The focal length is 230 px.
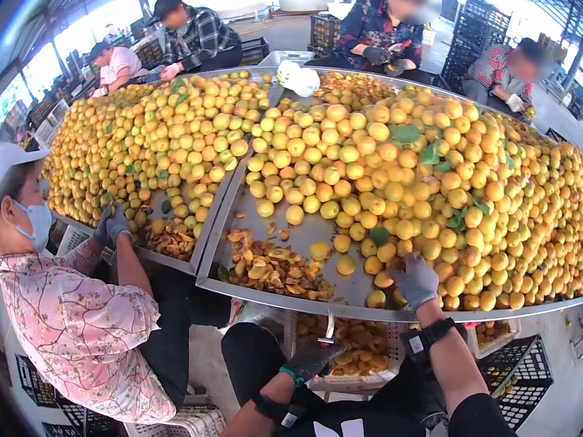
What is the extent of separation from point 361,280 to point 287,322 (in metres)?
0.240

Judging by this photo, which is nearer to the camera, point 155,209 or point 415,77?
point 155,209

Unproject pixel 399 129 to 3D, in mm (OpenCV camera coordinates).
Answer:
(267, -225, 506)

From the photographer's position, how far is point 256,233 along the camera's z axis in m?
0.623

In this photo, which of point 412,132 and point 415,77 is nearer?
point 412,132

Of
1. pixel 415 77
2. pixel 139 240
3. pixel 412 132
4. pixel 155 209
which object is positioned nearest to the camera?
pixel 412 132

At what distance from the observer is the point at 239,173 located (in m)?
0.626

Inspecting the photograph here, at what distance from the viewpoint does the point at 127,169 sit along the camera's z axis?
2.319 ft

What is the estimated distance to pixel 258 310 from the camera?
0.837m

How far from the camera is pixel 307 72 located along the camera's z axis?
2.708 feet

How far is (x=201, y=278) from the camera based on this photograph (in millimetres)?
500

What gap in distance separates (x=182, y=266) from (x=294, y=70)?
82.2 cm

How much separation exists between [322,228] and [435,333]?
389 mm

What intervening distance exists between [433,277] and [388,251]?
123mm

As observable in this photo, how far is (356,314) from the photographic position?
44.3cm

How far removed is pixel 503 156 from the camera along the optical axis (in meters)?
0.443

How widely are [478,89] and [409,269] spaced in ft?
4.560

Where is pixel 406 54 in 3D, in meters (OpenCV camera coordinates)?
(0.562, -0.850, 0.859)

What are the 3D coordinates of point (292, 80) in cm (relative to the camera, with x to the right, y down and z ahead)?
(-0.9, -55.2, 81.2)

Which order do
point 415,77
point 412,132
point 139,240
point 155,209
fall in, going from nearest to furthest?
point 412,132 < point 139,240 < point 155,209 < point 415,77

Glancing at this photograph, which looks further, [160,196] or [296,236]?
[160,196]

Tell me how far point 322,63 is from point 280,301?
1.147m

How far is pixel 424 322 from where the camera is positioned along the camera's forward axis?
0.344 metres
